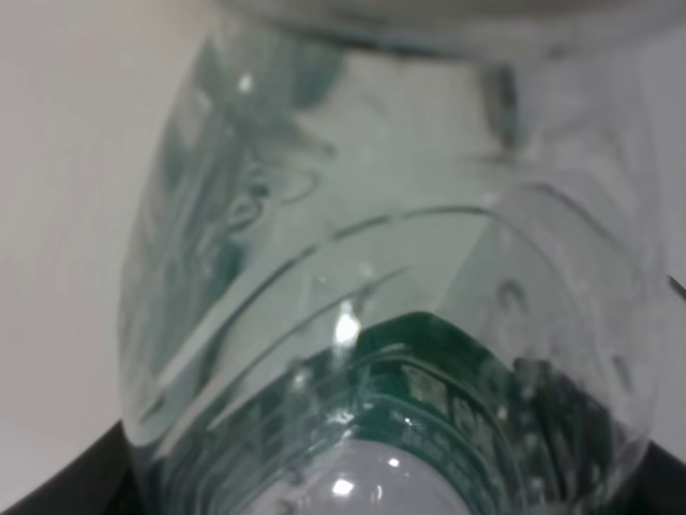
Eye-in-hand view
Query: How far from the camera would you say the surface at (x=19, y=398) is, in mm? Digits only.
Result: 259
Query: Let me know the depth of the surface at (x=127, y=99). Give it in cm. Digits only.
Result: 18.7
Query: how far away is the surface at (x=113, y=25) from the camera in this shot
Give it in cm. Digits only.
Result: 16.6
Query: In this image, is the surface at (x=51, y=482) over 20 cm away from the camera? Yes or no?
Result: no
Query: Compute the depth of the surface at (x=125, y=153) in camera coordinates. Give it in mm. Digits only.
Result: 201
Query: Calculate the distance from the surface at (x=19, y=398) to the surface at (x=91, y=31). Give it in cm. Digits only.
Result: 16.1
